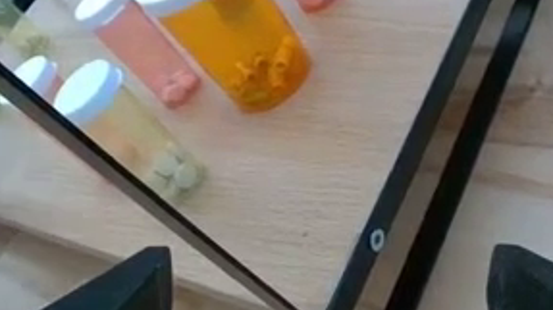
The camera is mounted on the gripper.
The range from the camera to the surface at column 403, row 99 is 0.203 metres.
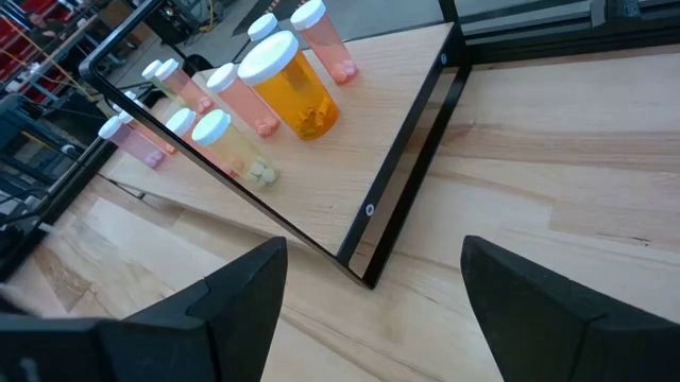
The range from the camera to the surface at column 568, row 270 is 0.170 metres.
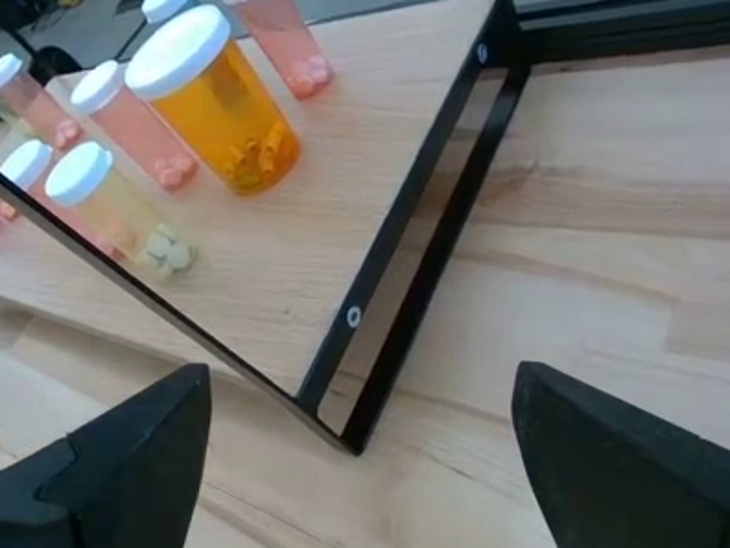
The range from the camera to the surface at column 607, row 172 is 0.243 metres.
